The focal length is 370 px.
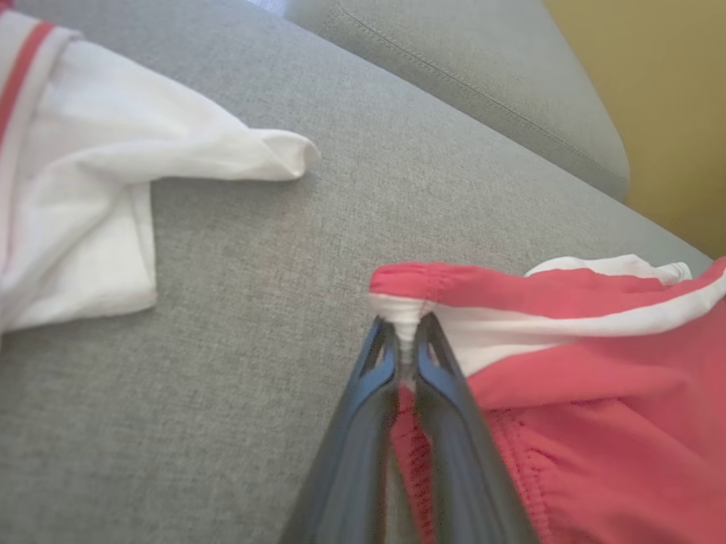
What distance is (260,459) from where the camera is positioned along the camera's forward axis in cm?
10.4

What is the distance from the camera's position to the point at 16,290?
9.5 centimetres

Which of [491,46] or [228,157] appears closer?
[228,157]

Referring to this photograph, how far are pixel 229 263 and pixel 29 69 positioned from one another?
0.258 ft

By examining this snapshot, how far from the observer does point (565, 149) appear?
19.52 inches

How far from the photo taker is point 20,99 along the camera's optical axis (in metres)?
0.11

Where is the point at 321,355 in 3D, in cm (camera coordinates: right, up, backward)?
(-1.4, -2.8, -12.6)

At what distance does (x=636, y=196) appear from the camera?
591 millimetres

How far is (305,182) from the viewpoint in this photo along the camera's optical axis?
0.546 feet

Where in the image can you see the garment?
[638, 408]

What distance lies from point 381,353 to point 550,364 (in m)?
0.07

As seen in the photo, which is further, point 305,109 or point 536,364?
point 305,109

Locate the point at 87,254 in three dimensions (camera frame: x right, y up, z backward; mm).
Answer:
(-78, 5, -111)

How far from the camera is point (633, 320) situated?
14.5cm

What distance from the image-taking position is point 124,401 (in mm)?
100

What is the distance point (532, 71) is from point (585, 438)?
1.758 feet

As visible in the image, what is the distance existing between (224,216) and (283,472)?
90 mm

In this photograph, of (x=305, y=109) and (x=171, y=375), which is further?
(x=305, y=109)
